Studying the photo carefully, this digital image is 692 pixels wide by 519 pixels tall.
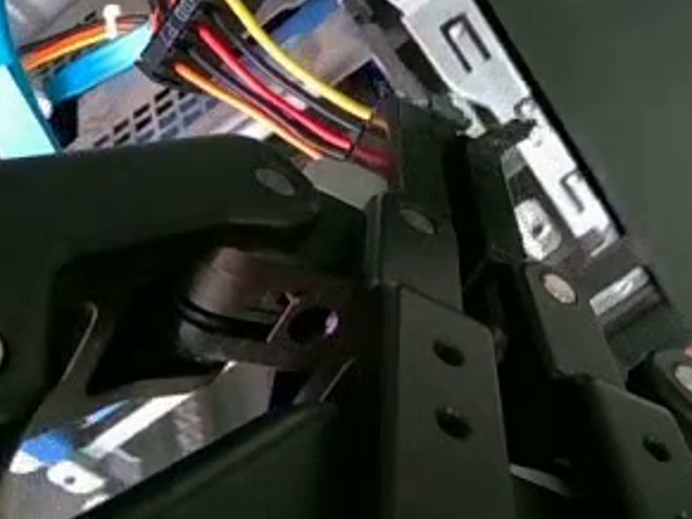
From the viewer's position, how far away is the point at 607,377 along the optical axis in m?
0.113

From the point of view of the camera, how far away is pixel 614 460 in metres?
0.089

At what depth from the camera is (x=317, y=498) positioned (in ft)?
0.259

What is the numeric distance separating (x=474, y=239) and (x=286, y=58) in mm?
49

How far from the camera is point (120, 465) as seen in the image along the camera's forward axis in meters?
0.237

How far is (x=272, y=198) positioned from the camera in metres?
0.108

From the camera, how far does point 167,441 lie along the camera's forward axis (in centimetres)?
26.4

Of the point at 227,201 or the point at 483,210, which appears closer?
the point at 227,201

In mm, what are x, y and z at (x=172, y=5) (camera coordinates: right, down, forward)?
(-30, -44, 162)

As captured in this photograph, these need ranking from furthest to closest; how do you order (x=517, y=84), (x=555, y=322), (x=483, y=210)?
(x=517, y=84) → (x=483, y=210) → (x=555, y=322)

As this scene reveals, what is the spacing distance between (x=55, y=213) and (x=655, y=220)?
0.145 meters

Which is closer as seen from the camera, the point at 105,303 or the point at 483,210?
the point at 105,303

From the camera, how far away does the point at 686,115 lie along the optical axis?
184mm

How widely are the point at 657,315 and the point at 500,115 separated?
2.75 inches

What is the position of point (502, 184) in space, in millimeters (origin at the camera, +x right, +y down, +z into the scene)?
(25, -12, 148)

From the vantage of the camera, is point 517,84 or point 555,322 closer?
point 555,322

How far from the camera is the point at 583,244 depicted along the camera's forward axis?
8.21 inches

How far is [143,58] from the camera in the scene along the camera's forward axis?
16.3 centimetres

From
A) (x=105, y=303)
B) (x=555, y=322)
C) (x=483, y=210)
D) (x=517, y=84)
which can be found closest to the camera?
(x=105, y=303)

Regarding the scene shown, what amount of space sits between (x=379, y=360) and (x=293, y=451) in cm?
1.2

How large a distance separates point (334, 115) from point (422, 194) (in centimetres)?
3.5

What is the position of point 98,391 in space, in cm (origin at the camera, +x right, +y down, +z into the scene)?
(-2.6, 1.4, 10.1)

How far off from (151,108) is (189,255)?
13.5 centimetres
